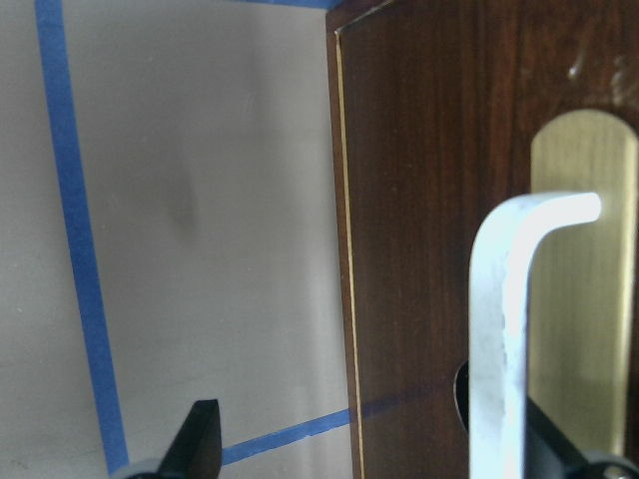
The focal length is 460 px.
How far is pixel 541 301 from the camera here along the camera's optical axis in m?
0.135

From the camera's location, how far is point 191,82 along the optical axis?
221 mm

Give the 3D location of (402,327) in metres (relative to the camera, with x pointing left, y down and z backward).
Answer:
(-0.038, 0.041, -0.220)

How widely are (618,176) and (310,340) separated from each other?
0.190m

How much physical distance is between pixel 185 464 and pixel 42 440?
0.482ft

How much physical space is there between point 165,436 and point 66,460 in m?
0.045

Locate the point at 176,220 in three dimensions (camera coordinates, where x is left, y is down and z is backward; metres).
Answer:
(0.071, -0.010, -0.227)

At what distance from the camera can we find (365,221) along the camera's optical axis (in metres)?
0.236

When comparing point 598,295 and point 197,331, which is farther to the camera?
point 197,331

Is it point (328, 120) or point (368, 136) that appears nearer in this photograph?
point (368, 136)

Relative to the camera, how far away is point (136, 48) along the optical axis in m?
0.209

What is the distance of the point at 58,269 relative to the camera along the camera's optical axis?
8.16 inches

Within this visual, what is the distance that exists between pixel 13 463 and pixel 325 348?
0.161 meters

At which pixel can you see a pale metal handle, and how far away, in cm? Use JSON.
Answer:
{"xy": [514, 329], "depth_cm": 11.1}

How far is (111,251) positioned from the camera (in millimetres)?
216

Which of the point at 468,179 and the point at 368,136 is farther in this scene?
the point at 368,136

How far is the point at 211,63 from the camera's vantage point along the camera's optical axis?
22.4 centimetres

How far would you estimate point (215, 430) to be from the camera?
5.44 inches
